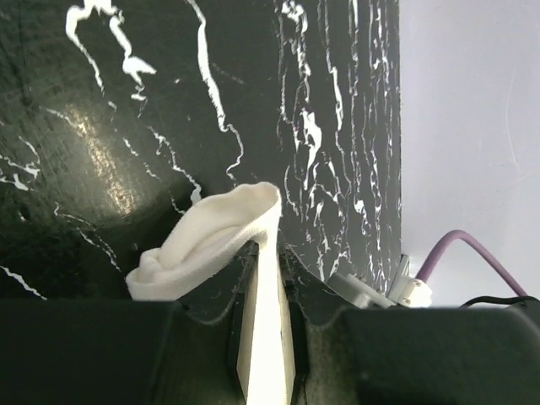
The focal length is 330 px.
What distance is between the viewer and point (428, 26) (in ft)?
1.365

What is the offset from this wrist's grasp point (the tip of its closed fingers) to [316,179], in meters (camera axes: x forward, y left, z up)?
(0.113, -0.038, 0.040)

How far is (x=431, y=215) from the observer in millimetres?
569

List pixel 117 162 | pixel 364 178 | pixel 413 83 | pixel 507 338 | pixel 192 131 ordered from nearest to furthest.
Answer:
pixel 507 338
pixel 117 162
pixel 192 131
pixel 364 178
pixel 413 83

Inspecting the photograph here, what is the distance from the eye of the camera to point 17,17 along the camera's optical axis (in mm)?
91

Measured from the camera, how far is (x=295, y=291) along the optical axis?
0.089 meters

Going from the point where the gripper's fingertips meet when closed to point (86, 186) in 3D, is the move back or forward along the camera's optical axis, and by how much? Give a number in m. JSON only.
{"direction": "back", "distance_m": 0.037}

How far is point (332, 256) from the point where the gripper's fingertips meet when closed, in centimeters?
17.6

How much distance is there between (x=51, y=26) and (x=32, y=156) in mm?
39

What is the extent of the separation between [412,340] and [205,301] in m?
0.056

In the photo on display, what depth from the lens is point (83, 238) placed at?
0.373 feet

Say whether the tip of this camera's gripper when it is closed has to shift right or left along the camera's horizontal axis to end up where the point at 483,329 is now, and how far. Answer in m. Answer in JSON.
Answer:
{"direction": "right", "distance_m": 0.023}

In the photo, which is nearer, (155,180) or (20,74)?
(20,74)

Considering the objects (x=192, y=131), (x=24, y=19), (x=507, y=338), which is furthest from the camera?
(x=192, y=131)

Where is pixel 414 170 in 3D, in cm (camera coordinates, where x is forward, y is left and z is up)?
(53.0, -23.2, 5.8)

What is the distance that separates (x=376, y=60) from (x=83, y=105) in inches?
12.55

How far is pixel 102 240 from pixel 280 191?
122 mm

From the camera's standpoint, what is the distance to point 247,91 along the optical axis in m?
0.177

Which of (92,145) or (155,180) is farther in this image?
(155,180)

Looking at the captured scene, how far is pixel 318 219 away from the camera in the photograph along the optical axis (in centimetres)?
27.5

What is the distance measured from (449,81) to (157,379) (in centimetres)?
51.0

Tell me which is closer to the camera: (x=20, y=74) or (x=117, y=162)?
(x=20, y=74)

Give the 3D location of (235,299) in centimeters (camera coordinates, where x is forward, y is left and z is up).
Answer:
(9.0, 1.0, -2.6)

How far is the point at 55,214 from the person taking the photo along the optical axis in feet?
0.345

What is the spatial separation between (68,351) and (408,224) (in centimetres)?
62.8

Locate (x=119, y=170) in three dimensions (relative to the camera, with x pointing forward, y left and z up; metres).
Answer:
(0.122, 0.056, 0.013)

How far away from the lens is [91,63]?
0.108m
